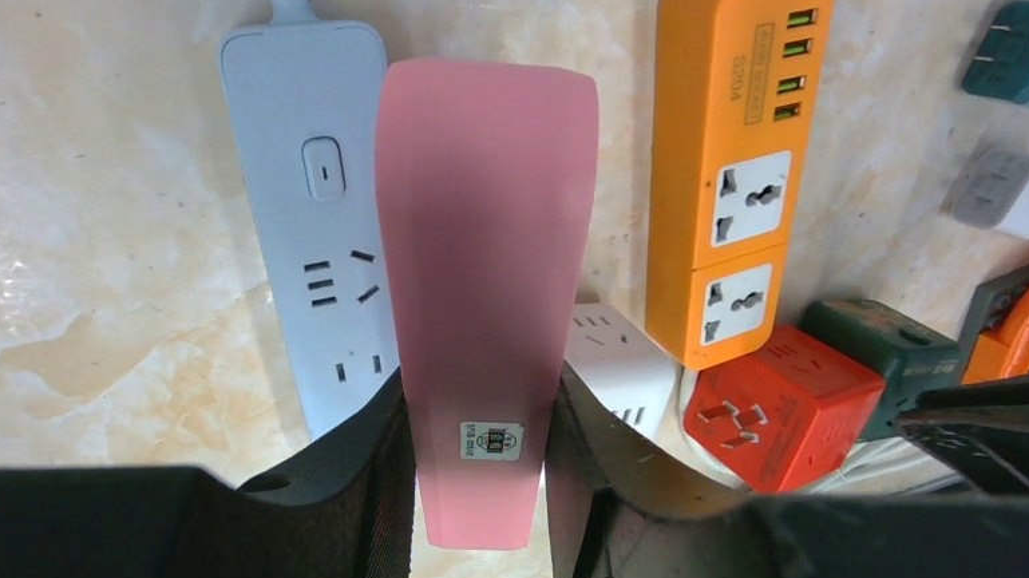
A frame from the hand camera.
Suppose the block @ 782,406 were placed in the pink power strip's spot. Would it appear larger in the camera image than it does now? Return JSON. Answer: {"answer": "yes"}
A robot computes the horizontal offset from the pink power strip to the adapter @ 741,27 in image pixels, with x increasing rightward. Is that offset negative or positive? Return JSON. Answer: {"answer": "positive"}
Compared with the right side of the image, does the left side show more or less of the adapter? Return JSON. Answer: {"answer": "less"}
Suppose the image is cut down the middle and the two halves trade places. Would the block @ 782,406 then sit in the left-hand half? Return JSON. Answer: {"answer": "yes"}
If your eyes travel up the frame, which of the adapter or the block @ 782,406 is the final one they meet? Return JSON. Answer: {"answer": "the adapter"}
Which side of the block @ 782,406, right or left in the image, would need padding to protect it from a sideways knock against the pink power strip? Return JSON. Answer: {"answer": "left"}
